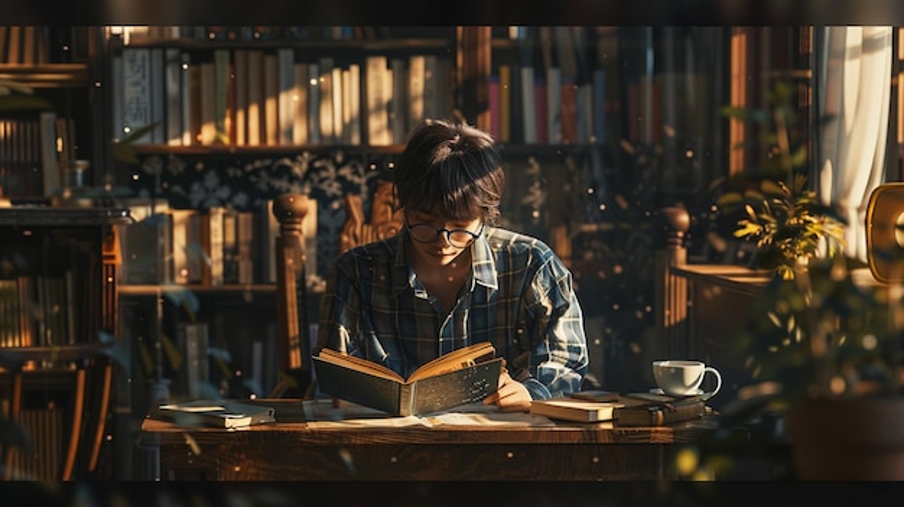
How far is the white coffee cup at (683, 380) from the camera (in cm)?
219.3
